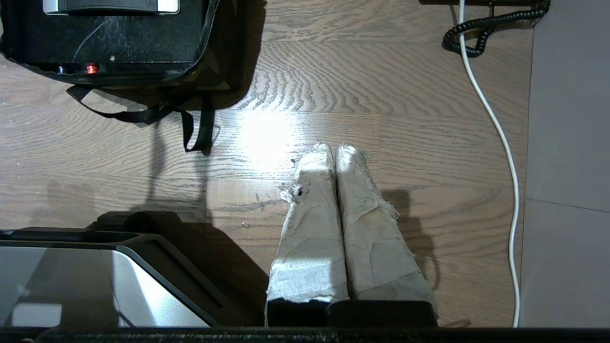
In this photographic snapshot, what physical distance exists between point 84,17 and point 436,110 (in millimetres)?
587

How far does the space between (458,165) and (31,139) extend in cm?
82.8

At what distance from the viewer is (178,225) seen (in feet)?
1.965

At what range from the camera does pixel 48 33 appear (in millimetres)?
442

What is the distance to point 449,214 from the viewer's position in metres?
0.579

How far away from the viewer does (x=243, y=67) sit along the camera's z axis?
0.588 m

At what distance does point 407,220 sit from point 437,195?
7.4cm

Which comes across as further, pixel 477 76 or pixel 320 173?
pixel 477 76

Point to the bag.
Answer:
(224, 72)

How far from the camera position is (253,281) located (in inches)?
23.59

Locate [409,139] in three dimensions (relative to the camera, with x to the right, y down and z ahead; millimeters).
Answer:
(194, -65, 577)

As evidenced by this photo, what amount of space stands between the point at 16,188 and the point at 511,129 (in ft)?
3.153

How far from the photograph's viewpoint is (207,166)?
1.947ft

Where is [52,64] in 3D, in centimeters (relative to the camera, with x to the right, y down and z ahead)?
(-36.9, -16.1, 44.8)

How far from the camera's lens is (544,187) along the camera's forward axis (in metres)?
0.526

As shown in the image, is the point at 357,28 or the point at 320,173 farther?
the point at 357,28

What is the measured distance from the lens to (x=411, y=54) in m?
0.574
